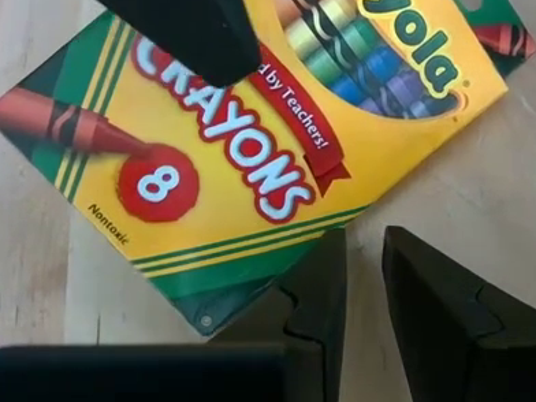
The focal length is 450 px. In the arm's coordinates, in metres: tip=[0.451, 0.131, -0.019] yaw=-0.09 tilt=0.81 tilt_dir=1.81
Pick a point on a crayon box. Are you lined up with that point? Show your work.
Crayon box: at (213, 174)
Going straight down, the gripper lands at: (373, 252)
Gap right in the picture ≈ -0.031 m
Gap up in the picture ≈ 0.015 m
Picture right, in the arm's axes = (cos(yaw), sin(yaw)) = (cos(-0.09), sin(-0.09)) = (0.996, -0.090)
Picture up, in the arm's axes = (-sin(yaw), cos(yaw)) = (0.090, 0.996)
Move = gap right × picture right + gap up × picture up = -0.031 × (0.996, -0.090) + 0.015 × (0.090, 0.996) = (-0.030, 0.018) m
Target = tip + move = (0.451, 0.131) + (-0.030, 0.018) = (0.421, 0.149) m
Length of the move = √((-0.030)² + 0.018²) = 0.035 m
Lined up (within 0.02 m)? 0.035 ≥ 0.02, so no
